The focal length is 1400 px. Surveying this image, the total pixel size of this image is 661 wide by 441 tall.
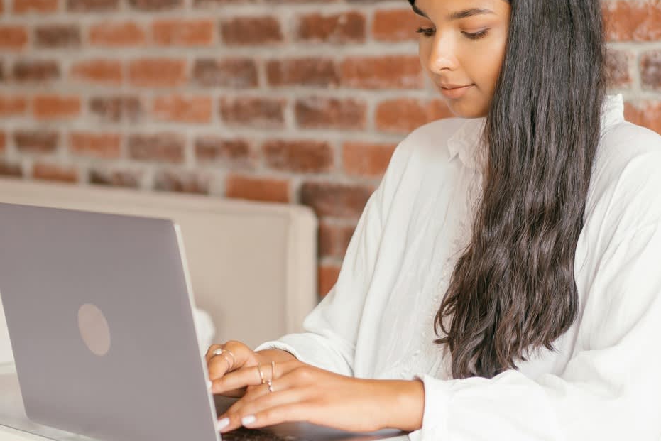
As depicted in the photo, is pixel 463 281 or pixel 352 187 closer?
pixel 463 281

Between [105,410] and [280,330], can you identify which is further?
[280,330]

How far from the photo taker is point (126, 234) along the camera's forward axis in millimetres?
1257

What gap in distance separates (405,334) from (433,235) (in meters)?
0.14

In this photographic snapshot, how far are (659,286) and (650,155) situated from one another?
167 millimetres

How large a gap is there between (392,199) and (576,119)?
33cm

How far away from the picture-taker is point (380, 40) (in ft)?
8.23

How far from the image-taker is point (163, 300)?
1238 millimetres

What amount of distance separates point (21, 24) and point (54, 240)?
2018 mm

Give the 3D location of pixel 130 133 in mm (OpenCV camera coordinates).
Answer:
(-437, -189, 3035)

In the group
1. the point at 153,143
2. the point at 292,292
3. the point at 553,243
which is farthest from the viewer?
the point at 153,143

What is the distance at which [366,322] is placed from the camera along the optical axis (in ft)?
6.11

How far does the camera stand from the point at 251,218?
2.59m

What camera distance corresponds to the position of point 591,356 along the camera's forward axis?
4.94 ft

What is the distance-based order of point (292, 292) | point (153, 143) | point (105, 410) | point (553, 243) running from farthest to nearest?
point (153, 143) > point (292, 292) > point (553, 243) > point (105, 410)

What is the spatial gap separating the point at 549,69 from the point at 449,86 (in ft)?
0.42

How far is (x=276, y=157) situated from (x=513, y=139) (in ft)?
3.54

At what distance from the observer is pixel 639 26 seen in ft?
7.01

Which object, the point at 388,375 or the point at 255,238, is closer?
the point at 388,375

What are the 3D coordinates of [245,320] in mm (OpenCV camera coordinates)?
(-159, 187, 2608)

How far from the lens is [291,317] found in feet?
8.30

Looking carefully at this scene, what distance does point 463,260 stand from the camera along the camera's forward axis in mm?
1747

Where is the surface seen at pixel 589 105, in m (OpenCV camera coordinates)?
(0.31, -0.14, 1.69)
